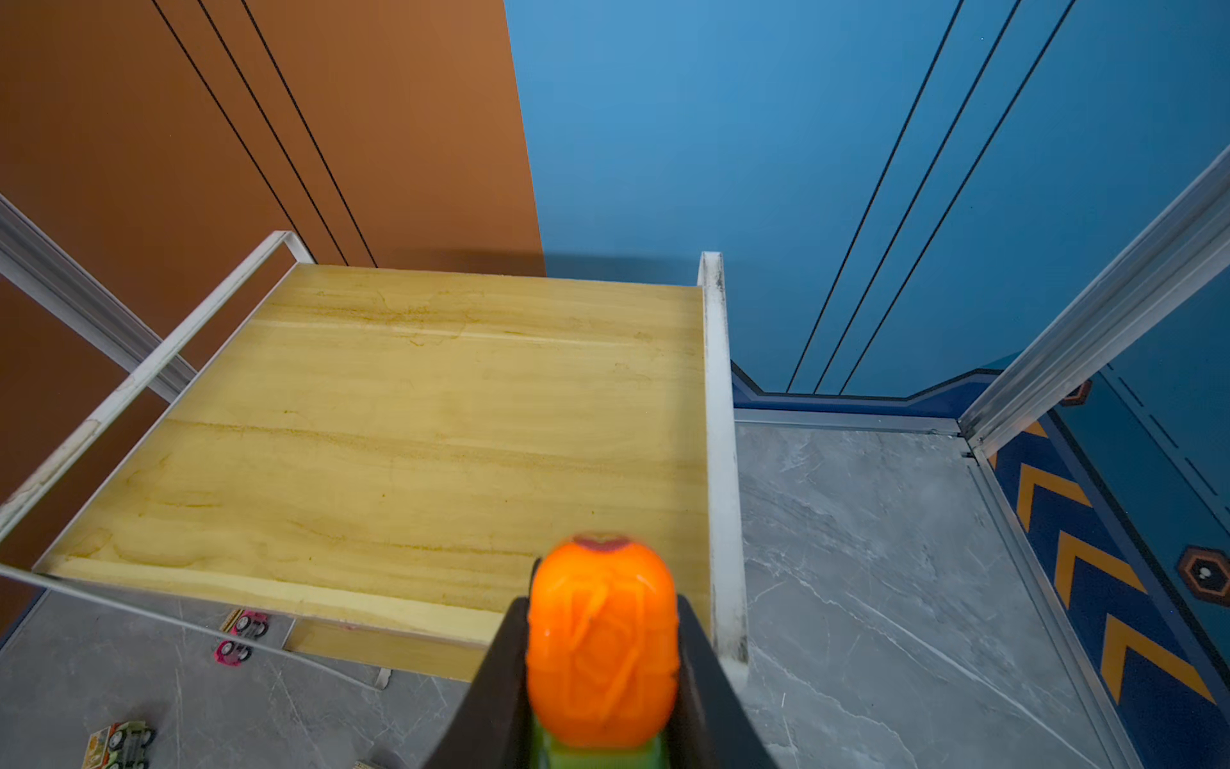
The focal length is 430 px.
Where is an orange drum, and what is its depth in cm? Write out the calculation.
Pixel: (604, 612)
Endpoints: (528, 641), (677, 641)
Span in the image = 677 - 528 = 149 px
True span ≈ 2.4 cm
Distance from the camera = focal length * true span / span in the image = 430 * 2.4 / 149 = 6.9 cm
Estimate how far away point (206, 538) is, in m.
0.188
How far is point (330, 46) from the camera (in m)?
0.347
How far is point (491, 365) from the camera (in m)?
0.242
